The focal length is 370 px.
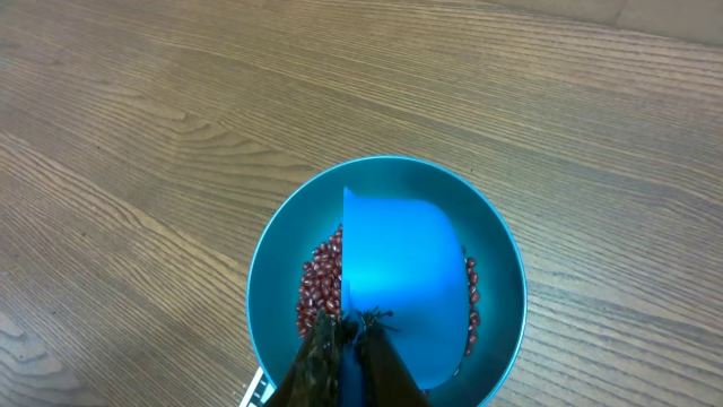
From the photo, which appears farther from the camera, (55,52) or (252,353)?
(55,52)

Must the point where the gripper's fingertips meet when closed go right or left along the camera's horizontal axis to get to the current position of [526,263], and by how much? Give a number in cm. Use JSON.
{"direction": "right", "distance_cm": 13.8}

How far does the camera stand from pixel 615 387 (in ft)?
0.844

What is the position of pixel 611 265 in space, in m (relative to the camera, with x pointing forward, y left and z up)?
(0.285, -0.199, -0.050)

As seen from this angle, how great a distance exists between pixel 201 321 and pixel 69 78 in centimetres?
42.1

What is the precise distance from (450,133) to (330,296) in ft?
0.642

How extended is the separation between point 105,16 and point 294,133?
401mm

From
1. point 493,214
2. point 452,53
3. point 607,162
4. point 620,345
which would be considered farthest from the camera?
point 452,53

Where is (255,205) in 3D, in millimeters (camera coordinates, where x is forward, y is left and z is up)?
(373, 104, -3)

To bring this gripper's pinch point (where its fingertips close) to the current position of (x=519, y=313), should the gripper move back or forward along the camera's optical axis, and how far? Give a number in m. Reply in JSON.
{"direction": "forward", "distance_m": 0.103}

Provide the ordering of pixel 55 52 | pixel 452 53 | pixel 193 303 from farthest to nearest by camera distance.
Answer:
pixel 55 52 → pixel 452 53 → pixel 193 303

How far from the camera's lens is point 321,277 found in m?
0.274

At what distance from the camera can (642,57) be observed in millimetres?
342

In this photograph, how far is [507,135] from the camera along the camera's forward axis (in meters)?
0.343

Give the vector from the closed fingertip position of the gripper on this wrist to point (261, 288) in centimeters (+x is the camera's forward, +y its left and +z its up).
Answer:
(14.8, 6.4, -2.3)

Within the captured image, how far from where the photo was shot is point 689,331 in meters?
0.260

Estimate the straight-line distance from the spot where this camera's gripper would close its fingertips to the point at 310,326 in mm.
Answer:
174

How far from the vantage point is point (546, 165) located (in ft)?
1.065

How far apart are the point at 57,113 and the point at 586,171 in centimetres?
63.5

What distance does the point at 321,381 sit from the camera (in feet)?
0.200

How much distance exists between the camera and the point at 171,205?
1.295 ft

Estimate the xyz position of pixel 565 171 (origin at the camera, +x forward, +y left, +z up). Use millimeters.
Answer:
(319, -181, 27)

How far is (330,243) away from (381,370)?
22.6cm

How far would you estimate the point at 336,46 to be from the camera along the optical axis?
427mm

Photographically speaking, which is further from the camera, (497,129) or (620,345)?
(497,129)

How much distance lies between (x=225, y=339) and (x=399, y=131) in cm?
25.6

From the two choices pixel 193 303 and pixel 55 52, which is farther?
pixel 55 52
